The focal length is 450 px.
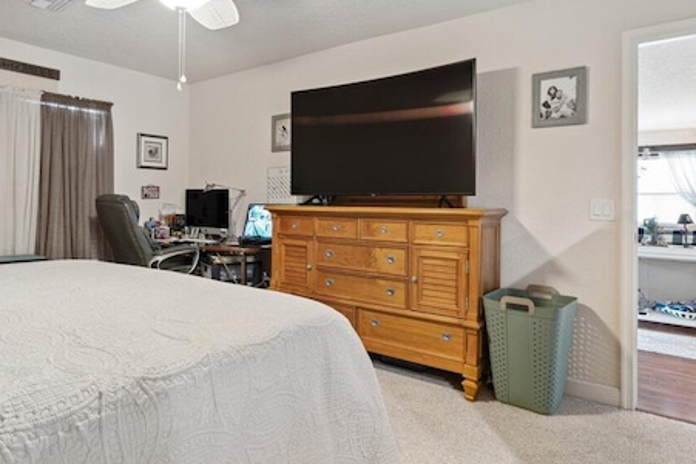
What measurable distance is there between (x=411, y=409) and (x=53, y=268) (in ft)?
6.56

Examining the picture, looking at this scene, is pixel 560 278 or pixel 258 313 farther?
pixel 560 278

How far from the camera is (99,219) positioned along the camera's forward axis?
3.55m

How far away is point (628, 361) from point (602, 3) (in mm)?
2076

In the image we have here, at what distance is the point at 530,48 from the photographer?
296cm

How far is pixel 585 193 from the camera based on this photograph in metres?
2.84

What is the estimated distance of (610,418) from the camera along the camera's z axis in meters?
2.63

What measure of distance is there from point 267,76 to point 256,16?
3.75 feet

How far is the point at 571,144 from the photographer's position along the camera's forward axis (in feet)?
9.43

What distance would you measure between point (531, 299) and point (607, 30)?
165 cm

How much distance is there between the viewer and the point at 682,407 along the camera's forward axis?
9.18 ft

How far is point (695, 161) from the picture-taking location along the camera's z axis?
6679 millimetres

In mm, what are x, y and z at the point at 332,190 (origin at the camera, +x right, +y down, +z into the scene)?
(-136, -326, 3430)

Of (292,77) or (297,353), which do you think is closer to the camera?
(297,353)

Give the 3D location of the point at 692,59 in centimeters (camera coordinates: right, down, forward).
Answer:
(280, -144, 395)

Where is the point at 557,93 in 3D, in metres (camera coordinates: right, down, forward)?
(1.28, -0.87, 2.89)

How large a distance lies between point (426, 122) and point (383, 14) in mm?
830

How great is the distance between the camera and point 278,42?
11.6 ft

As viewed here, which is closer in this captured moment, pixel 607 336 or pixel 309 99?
pixel 607 336

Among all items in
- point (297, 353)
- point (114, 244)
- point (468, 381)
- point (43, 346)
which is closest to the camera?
point (43, 346)

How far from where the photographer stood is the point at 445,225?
2.80m

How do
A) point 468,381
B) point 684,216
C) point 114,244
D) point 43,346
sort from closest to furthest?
point 43,346, point 468,381, point 114,244, point 684,216

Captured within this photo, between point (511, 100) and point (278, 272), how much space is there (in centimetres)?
205
